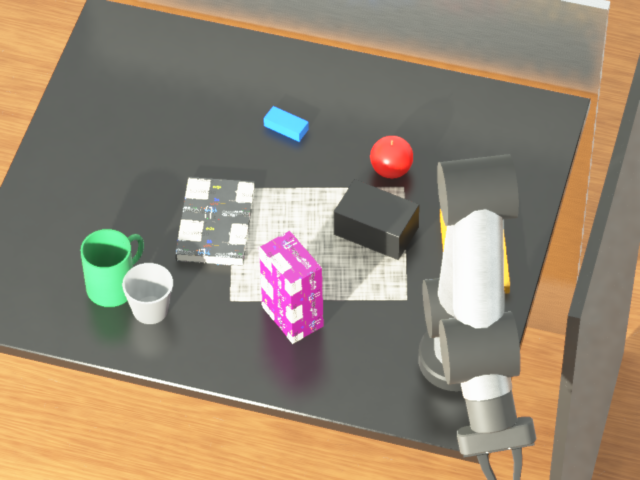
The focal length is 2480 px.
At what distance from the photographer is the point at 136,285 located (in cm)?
432.9

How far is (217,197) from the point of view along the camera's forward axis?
4.47m

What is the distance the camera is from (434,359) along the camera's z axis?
4.23m

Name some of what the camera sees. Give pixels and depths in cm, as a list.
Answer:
- book (215, 221): 443.4 cm
- cup (148, 292): 435.2 cm

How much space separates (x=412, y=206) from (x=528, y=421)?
726mm

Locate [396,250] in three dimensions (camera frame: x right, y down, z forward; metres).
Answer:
(0.135, 0.019, 4.380)

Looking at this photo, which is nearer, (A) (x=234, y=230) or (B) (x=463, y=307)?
(B) (x=463, y=307)

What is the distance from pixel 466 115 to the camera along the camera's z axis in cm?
460.4

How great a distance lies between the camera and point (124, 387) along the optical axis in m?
5.21

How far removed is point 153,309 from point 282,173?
1.343ft

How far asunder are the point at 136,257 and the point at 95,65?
0.49 metres

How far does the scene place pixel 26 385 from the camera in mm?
5217

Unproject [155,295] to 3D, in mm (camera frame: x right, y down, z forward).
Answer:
(-289, 98, 4356)

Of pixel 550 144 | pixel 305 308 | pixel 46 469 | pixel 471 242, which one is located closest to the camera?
pixel 471 242

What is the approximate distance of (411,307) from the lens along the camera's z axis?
14.241ft

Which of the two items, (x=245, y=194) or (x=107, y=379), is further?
(x=107, y=379)

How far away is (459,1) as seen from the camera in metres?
4.55

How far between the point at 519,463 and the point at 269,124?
41.64 inches
